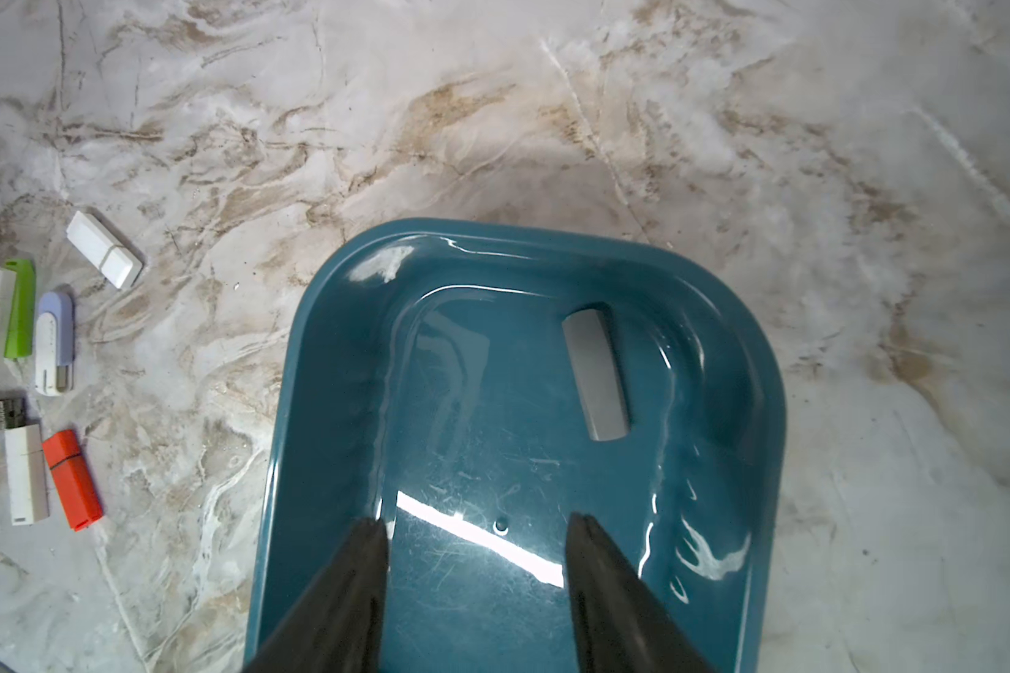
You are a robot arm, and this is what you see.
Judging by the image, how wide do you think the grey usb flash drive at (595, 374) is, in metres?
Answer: 0.019 m
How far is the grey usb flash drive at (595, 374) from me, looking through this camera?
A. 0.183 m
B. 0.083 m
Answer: A.
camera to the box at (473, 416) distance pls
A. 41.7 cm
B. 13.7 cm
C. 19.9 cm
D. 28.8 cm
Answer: C.
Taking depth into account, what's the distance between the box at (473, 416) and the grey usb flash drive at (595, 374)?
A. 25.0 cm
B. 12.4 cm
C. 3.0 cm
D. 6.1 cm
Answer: D.
